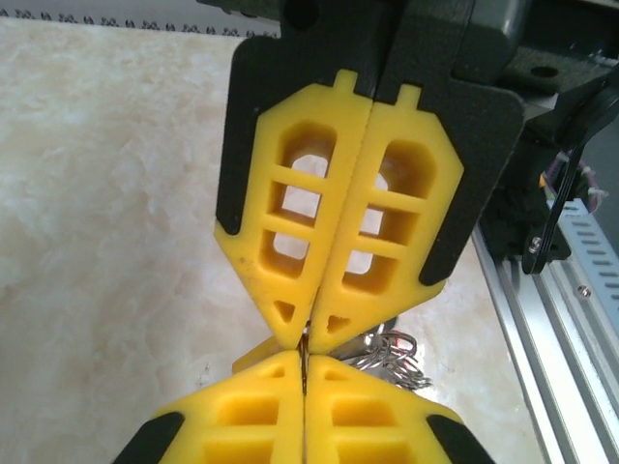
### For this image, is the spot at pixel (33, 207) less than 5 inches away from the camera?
no

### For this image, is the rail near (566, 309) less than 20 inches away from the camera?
yes

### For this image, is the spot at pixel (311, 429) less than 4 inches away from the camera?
yes

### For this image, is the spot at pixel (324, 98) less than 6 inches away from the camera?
yes

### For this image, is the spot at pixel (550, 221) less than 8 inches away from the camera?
no

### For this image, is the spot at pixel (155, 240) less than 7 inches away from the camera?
no

